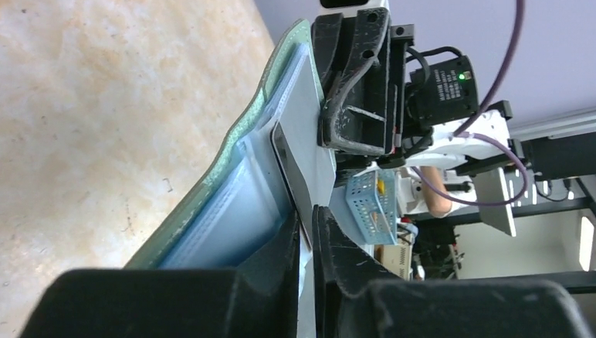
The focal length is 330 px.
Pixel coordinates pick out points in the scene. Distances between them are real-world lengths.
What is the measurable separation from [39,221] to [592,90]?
0.91 meters

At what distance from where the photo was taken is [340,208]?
2.644 feet

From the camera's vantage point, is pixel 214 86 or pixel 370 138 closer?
pixel 370 138

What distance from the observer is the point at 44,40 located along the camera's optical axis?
263 mm

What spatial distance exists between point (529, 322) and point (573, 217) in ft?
17.54

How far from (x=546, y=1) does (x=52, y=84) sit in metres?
0.74

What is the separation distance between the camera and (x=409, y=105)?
1.007ft

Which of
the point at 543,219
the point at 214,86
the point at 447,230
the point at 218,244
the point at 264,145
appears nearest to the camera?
the point at 218,244

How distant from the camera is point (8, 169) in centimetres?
22.6

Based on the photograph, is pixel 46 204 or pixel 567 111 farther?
pixel 567 111

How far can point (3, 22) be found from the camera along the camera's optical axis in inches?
9.50

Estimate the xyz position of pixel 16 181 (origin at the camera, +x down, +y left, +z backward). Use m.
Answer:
(0.008, 0.188, -0.228)

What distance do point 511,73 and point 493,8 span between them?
0.14m

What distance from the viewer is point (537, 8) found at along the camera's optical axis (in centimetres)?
57.7

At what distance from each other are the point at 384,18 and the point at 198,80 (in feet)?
0.90

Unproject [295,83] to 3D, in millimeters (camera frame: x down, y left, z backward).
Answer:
(-36, 1, -140)

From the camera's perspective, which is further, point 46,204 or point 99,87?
point 99,87

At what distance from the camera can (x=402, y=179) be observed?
1.40 meters

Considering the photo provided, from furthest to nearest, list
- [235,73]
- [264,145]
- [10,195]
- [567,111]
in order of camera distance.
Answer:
[567,111]
[235,73]
[10,195]
[264,145]

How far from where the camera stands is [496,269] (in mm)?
4276

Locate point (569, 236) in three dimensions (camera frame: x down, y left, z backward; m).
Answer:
(0.832, -3.365, -3.950)

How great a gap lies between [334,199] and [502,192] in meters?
0.51

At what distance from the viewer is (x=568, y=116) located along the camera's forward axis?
0.69 meters
